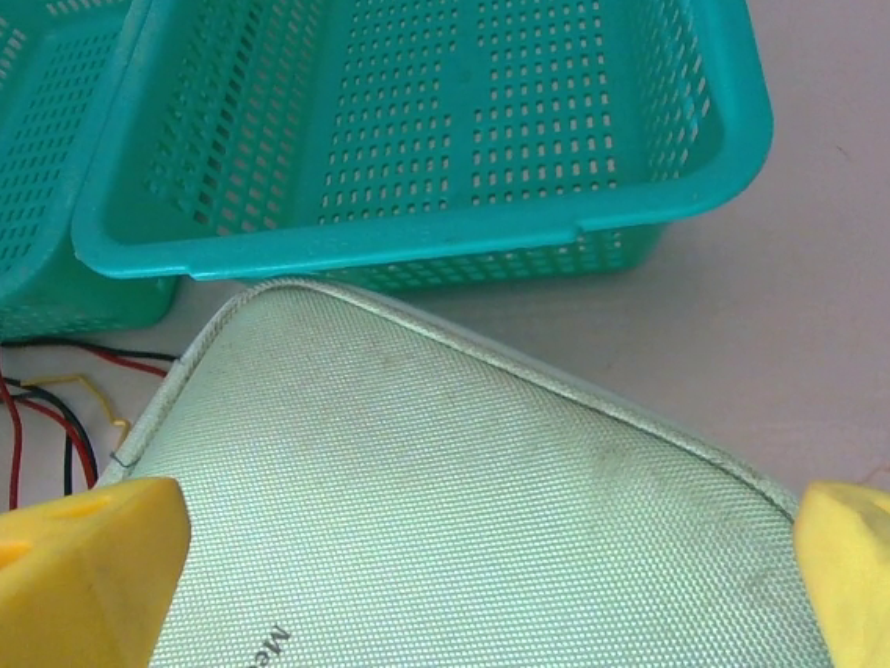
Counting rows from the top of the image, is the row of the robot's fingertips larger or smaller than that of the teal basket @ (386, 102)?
larger
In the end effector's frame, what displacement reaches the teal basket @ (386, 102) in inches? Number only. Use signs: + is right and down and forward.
(-2.5, -0.2, 12.6)
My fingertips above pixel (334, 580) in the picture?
yes
